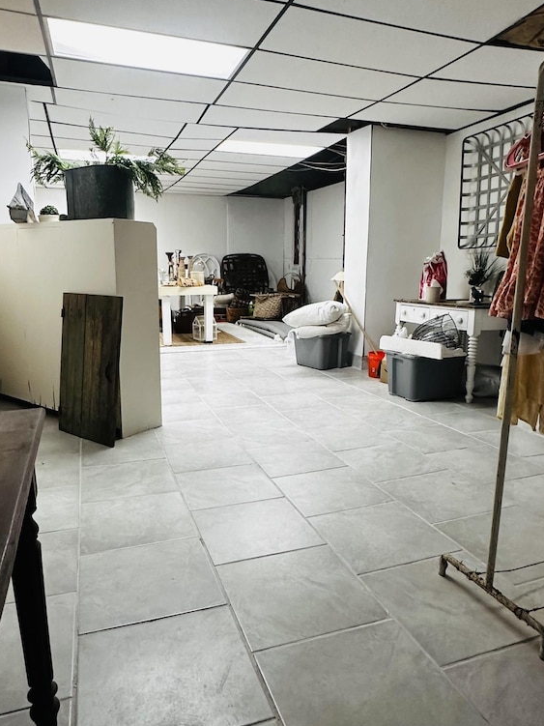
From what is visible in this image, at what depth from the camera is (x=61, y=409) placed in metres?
3.60

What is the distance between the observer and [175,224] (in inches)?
405

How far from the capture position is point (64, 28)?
319 centimetres

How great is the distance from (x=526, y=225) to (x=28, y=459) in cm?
148

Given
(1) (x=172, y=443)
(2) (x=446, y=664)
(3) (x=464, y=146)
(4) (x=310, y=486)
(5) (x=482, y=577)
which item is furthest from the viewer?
(3) (x=464, y=146)

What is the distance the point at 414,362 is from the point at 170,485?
2.45 meters

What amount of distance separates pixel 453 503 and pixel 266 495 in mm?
904

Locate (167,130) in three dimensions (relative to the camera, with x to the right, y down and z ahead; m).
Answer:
(-1.08, -2.41, 5.48)

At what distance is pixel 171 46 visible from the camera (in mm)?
3407

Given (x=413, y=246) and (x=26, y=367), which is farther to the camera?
(x=413, y=246)

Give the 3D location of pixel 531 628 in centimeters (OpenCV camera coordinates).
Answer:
(82, 84, 163)

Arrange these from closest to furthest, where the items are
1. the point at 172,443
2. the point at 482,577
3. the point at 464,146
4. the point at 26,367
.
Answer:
the point at 482,577
the point at 172,443
the point at 26,367
the point at 464,146

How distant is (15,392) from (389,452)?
3023mm

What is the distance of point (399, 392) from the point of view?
4556 millimetres

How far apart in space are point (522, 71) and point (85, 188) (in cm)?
310

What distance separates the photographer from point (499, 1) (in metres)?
2.73

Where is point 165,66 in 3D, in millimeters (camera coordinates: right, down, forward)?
(-738, -2058, 3680)

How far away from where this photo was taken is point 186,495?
2.58 m

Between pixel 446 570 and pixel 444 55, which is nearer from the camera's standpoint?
pixel 446 570

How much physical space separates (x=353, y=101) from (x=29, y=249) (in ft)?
9.49

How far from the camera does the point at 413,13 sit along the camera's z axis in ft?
9.37

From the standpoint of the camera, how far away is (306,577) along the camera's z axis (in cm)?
189

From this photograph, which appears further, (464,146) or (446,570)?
(464,146)
